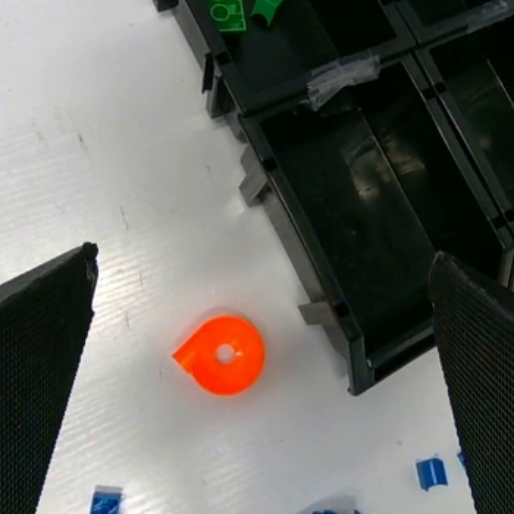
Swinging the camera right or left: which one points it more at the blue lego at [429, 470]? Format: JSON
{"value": "right"}
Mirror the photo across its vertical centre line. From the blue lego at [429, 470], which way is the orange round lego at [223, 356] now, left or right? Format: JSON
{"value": "right"}
